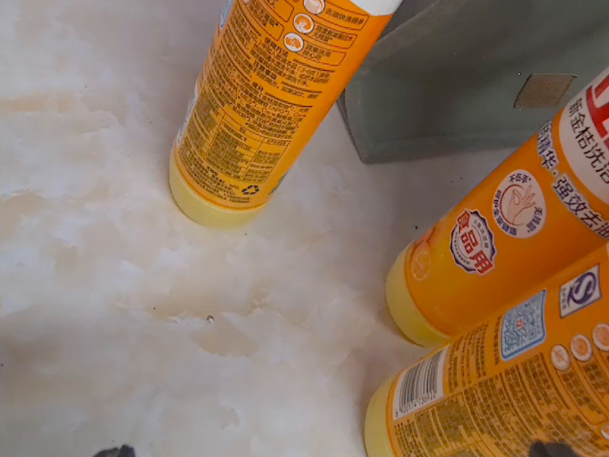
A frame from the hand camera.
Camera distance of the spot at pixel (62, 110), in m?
approx. 0.260 m
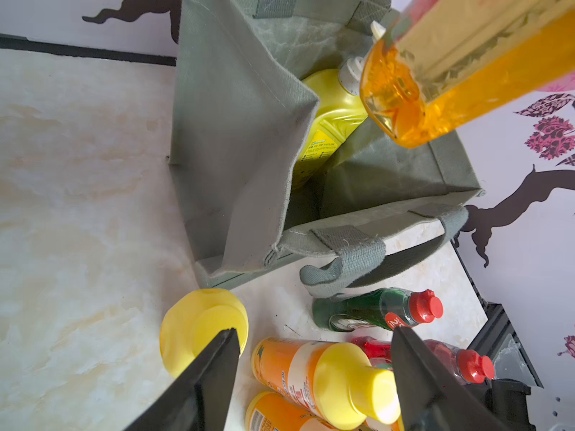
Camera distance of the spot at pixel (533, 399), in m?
approx. 0.347 m
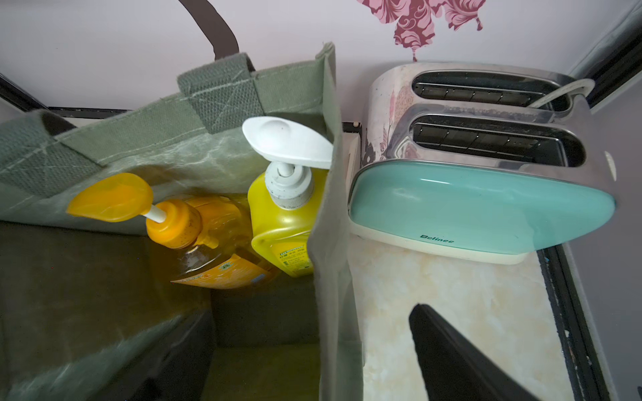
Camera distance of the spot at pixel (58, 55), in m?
approx. 0.462 m
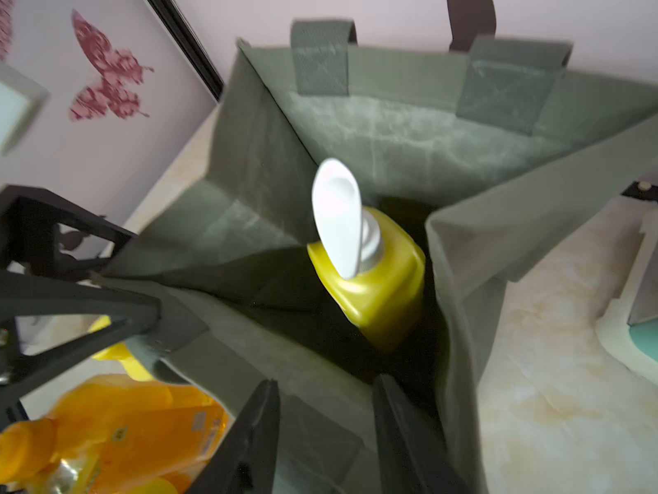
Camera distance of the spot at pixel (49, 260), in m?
approx. 0.186 m
